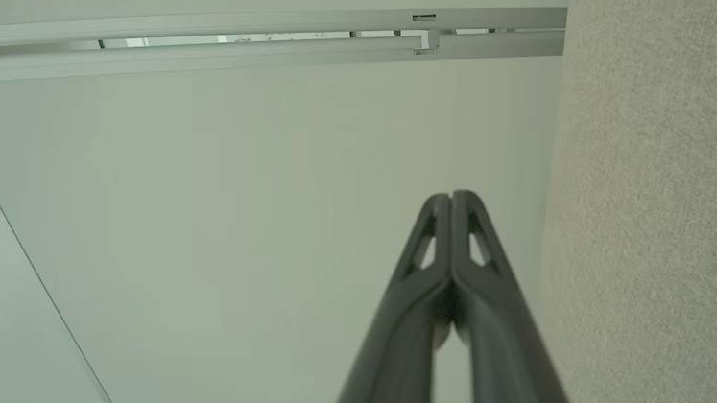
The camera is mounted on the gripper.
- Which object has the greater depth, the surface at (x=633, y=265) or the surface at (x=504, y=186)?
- The surface at (x=504, y=186).
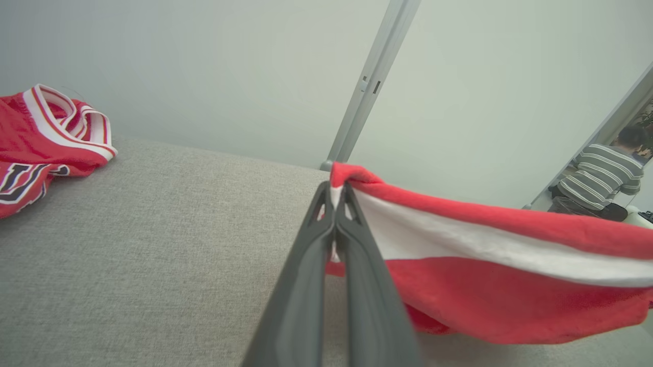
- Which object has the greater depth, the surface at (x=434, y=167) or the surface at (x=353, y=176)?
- The surface at (x=434, y=167).
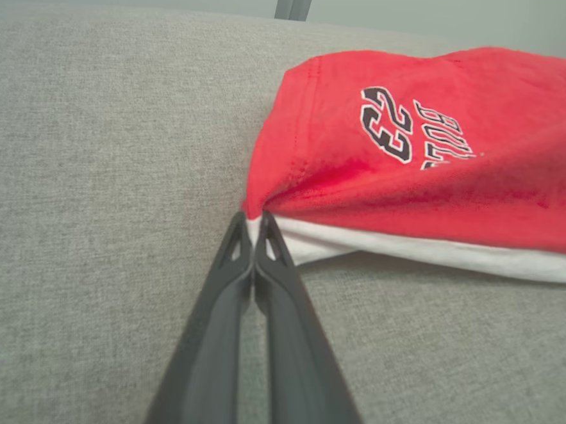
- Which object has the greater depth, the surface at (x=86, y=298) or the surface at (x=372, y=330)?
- The surface at (x=372, y=330).
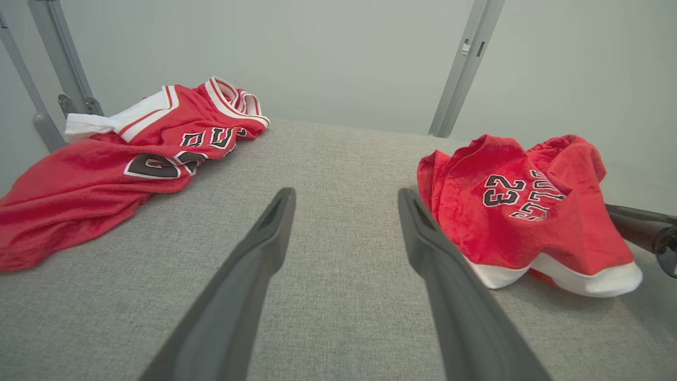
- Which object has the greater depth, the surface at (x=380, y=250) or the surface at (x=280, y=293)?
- The surface at (x=380, y=250).
